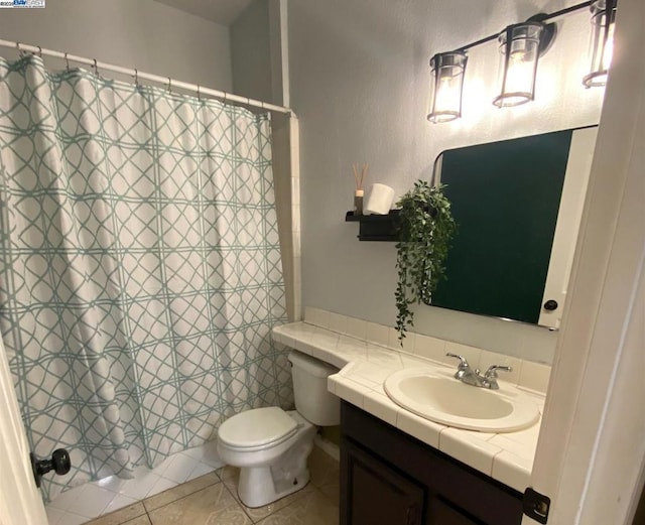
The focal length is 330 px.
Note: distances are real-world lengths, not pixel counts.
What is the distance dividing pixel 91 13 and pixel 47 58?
1.21 ft

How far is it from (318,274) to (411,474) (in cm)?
114

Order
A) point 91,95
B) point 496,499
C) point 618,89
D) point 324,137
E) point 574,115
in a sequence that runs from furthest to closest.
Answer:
point 324,137
point 91,95
point 574,115
point 496,499
point 618,89

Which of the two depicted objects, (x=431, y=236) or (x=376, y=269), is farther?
(x=376, y=269)

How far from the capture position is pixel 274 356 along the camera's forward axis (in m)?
2.05

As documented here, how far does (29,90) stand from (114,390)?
4.34ft

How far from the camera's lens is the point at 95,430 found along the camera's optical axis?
154cm

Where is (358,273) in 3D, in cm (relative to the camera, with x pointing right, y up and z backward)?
(19, -6, -169)

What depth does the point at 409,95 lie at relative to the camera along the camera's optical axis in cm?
138

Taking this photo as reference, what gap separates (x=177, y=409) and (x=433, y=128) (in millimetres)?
1852

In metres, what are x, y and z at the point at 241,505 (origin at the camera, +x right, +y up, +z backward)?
(-0.42, -1.25, -1.67)

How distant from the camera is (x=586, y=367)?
463 mm

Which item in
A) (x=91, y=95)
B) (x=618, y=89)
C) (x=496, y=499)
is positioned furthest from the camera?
(x=91, y=95)

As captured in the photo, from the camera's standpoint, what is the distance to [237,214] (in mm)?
1809

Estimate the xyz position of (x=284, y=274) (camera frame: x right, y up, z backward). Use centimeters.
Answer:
(-24, -8, -210)

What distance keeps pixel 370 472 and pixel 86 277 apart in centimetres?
141

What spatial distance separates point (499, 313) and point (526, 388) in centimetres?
26

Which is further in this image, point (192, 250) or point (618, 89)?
point (192, 250)

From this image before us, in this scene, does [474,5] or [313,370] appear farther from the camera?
[313,370]

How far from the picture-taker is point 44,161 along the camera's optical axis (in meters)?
1.32

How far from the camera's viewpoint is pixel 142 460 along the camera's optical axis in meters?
1.67

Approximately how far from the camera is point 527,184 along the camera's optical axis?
43.1 inches

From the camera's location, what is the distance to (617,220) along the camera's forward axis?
42 cm
